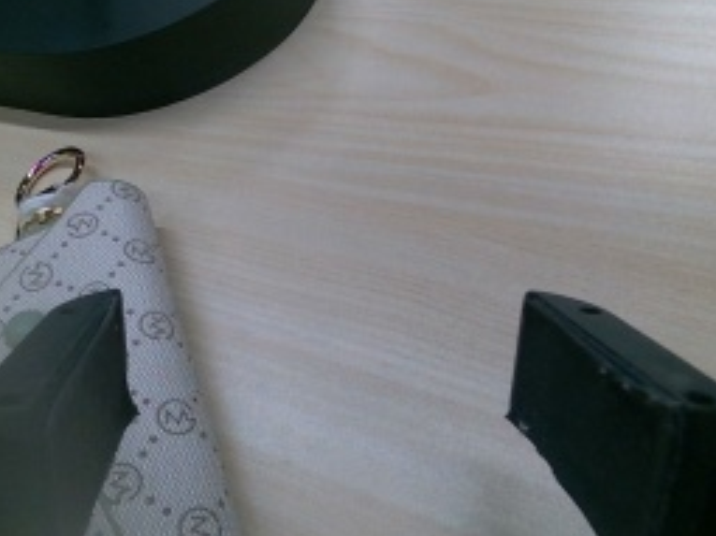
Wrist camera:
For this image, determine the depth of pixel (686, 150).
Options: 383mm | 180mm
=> 180mm
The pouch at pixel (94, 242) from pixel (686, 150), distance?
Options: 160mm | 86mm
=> 160mm
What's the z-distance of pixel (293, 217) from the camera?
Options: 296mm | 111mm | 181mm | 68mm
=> 181mm
